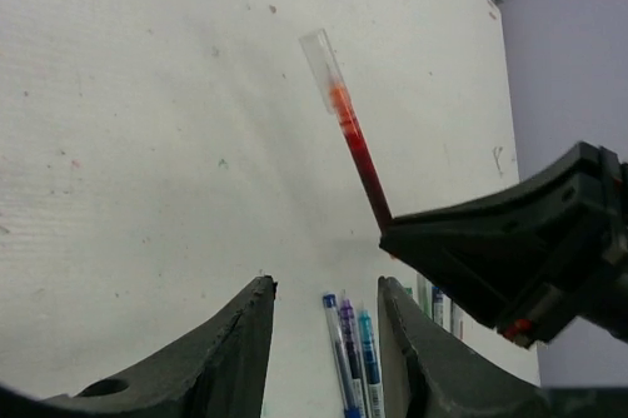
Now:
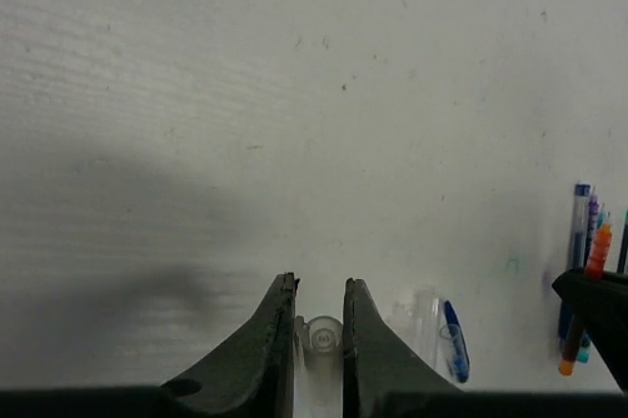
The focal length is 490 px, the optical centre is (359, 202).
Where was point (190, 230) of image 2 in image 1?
out of view
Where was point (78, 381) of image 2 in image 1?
out of view
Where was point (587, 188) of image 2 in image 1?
[333, 298]
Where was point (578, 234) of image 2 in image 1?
[337, 343]
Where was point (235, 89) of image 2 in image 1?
out of view
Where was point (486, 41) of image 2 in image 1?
[145, 219]
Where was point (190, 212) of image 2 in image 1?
out of view
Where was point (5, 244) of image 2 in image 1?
out of view
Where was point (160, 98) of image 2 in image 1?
out of view
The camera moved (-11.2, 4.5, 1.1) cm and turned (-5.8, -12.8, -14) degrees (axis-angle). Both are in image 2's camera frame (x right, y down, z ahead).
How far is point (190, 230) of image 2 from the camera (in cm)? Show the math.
Same point in image 1: out of view, so can't triangulate
Depth by eye ≈ 15.7 cm
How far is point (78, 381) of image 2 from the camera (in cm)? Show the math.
Same point in image 1: out of view, so can't triangulate
Depth by eye ≈ 14.0 cm
